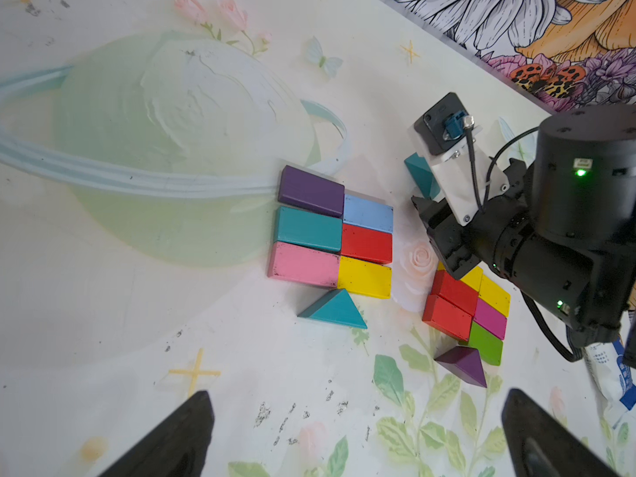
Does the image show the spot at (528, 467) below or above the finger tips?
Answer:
below
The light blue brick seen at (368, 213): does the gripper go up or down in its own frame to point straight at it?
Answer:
down
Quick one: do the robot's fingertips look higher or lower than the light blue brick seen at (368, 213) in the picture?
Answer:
lower
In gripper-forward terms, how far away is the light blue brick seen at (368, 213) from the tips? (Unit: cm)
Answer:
22.0
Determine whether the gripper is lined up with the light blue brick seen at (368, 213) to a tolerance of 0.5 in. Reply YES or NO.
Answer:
NO
